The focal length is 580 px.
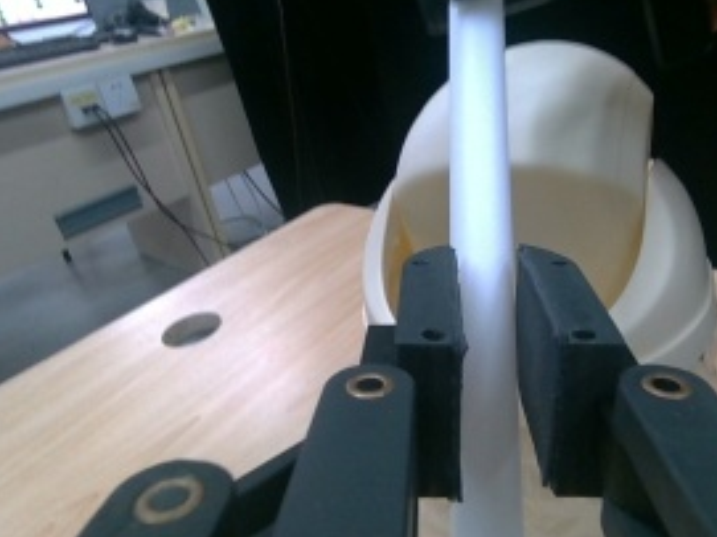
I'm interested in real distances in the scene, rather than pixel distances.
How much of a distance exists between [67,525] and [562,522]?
0.903 ft

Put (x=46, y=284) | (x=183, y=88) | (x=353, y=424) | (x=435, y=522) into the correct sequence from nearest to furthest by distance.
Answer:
(x=353, y=424) → (x=435, y=522) → (x=183, y=88) → (x=46, y=284)

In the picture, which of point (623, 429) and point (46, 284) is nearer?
point (623, 429)

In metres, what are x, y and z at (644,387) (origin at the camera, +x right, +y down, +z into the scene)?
(0.035, 0.015, 0.067)

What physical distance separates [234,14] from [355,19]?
323 millimetres

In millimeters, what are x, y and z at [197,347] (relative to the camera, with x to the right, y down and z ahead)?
(-128, 64, 482)

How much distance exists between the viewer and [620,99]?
0.189 metres

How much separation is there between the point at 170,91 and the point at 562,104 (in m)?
1.567

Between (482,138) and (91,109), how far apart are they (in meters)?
1.540

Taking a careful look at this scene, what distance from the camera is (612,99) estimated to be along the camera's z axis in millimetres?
188

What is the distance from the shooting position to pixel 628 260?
18.2cm

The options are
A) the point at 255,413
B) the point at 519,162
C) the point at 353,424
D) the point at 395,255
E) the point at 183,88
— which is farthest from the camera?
the point at 183,88

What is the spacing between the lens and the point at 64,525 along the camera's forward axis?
1.140 ft

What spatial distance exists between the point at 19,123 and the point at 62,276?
0.943 metres

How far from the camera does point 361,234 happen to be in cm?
61.1

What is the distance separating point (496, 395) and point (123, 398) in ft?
1.332

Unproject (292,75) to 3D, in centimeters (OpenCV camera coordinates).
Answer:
(-15.7, -47.2, 142.5)

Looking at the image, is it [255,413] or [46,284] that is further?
[46,284]

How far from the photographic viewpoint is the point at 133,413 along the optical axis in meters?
0.424

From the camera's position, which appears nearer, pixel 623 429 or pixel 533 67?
pixel 623 429

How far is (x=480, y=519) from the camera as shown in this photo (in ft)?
0.293

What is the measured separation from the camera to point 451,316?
83 millimetres

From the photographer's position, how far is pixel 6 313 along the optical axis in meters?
2.015
